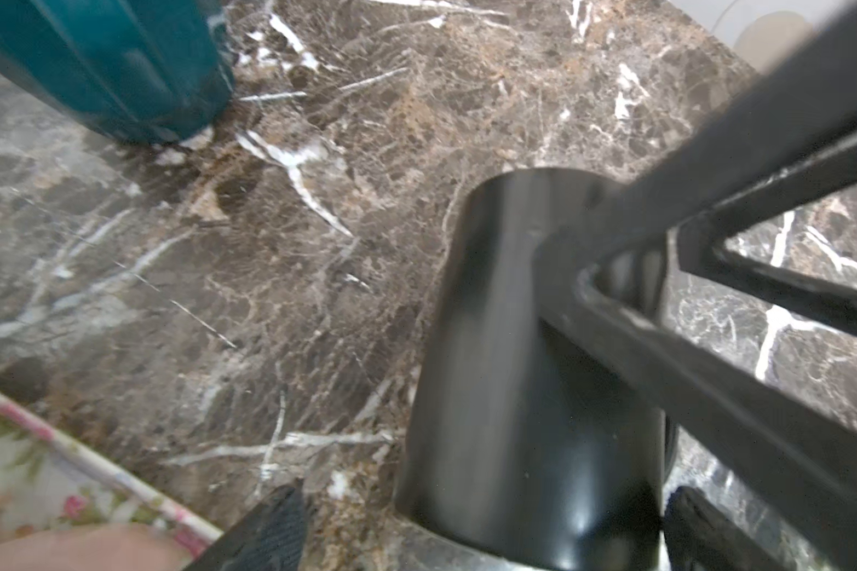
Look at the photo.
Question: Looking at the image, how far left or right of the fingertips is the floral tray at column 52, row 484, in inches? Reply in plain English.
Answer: To line the gripper up with the floral tray at column 52, row 484, it needs to move 5.7 inches to the left.

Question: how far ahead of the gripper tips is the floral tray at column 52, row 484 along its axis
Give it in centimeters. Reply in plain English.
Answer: The along-axis distance from the fingertips to the floral tray at column 52, row 484 works out to 2.1 centimeters.

